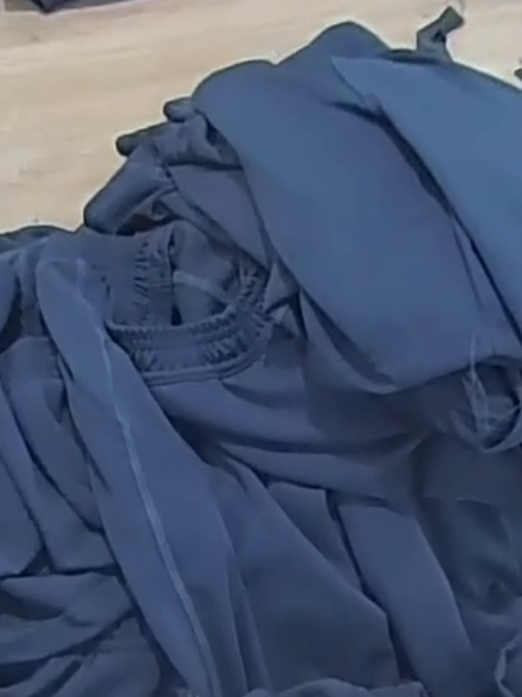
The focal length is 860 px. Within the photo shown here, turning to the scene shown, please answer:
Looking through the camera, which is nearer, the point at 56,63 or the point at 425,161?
the point at 425,161

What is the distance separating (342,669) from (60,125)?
1.956 feet

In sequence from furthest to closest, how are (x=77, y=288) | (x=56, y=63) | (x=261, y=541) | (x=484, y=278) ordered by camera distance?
(x=56, y=63), (x=77, y=288), (x=261, y=541), (x=484, y=278)

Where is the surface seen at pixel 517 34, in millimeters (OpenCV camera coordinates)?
(254, -308, 916)

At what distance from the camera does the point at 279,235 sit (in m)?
0.493

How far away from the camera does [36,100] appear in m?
0.875

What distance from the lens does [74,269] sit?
562 mm

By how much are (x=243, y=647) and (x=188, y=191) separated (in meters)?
0.287

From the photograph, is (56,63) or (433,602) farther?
(56,63)

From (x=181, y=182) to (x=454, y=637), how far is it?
33.0 centimetres

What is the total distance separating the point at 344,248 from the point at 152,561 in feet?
0.644

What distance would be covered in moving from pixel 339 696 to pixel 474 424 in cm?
16.2

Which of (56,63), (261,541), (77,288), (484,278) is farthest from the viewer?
(56,63)

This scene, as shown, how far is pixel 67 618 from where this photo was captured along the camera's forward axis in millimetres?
445

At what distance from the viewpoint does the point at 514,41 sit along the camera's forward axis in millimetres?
907

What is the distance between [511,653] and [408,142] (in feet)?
0.947

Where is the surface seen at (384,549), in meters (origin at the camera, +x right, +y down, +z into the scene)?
(0.071, 0.114, 0.482)

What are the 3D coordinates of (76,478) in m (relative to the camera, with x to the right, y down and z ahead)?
(-0.104, 0.073, 0.477)

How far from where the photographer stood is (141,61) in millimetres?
907

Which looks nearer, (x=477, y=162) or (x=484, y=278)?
(x=484, y=278)

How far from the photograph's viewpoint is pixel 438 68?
611mm

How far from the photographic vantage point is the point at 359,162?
0.500 m

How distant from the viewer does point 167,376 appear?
508mm
